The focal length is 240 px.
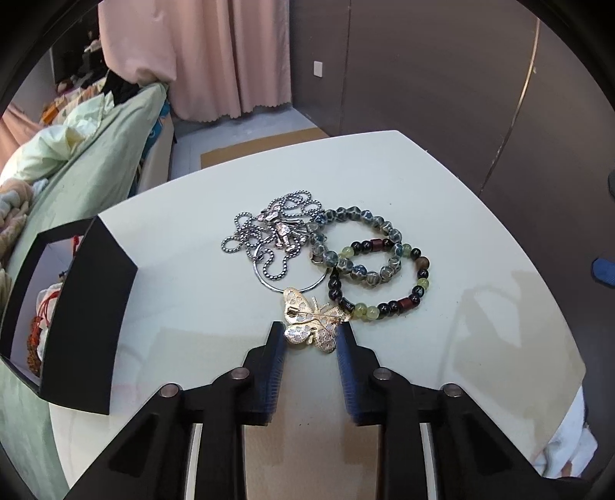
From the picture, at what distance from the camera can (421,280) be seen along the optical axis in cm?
13.7

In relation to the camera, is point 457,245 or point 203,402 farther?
point 457,245

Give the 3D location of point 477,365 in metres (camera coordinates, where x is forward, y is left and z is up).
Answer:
(0.108, -0.102, -0.059)

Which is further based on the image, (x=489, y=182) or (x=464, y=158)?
(x=464, y=158)

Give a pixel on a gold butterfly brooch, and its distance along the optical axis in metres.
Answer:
(313, 321), 0.128 metres

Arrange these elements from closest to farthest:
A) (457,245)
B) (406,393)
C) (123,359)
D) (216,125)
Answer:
(406,393)
(123,359)
(457,245)
(216,125)

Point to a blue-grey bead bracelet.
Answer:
[358, 272]

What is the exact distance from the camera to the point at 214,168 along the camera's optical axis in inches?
8.50

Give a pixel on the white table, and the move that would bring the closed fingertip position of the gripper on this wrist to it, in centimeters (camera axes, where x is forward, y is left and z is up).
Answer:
(191, 239), offset (3.4, 8.9, 5.7)

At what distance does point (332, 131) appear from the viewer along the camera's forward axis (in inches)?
41.96

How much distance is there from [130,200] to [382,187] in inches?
10.17

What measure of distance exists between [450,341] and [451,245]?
76 millimetres

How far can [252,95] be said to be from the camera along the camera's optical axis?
46.01 inches

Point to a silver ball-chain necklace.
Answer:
(277,234)

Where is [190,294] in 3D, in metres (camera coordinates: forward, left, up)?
(0.139, 0.077, -0.017)

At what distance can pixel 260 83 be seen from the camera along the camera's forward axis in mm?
1112

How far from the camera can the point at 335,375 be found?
113mm

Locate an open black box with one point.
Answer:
(87, 312)

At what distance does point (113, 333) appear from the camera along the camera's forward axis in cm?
11.3

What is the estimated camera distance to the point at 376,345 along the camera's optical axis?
0.121 metres

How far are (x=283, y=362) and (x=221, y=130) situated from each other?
152.5cm

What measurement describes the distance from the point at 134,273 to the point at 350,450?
183 millimetres
